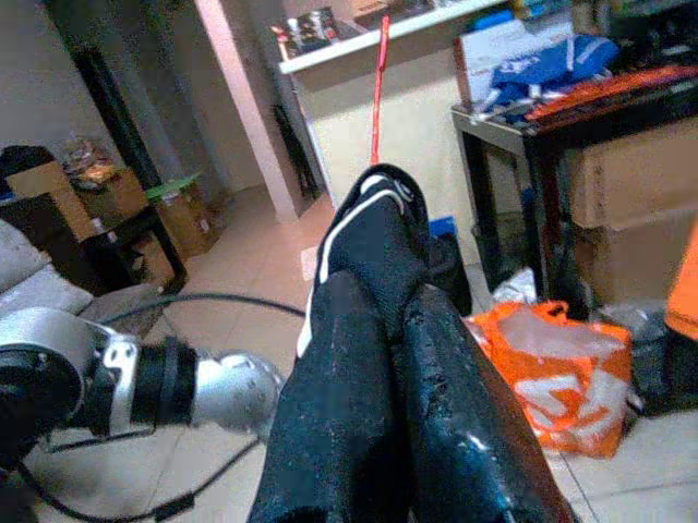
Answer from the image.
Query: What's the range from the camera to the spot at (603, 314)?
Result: The depth of the spot at (603, 314) is 103.5 cm.
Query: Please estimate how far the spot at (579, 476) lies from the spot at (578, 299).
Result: The 3D distance between the spot at (579, 476) and the spot at (578, 299) comes to 42.1 cm.
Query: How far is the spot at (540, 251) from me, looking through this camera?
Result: The estimated depth of the spot at (540, 251) from the camera is 104.7 cm.
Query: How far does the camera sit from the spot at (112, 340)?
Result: The image puts the spot at (112, 340) at a depth of 33.0 cm.
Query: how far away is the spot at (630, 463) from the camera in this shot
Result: Judging by eye, the spot at (630, 463) is 87.8 cm from the camera.
